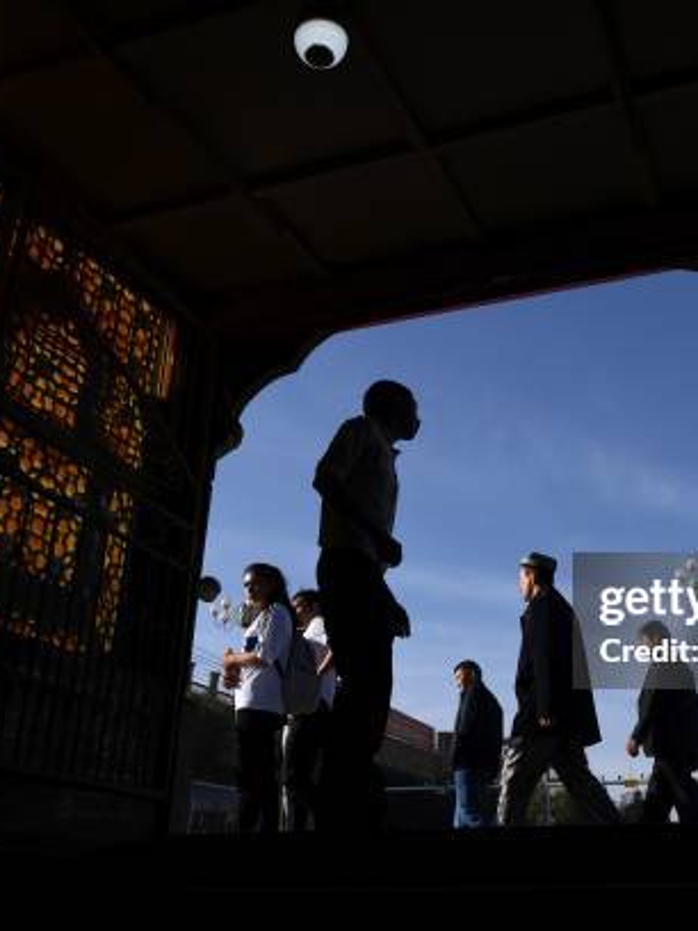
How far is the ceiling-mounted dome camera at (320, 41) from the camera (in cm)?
410.9
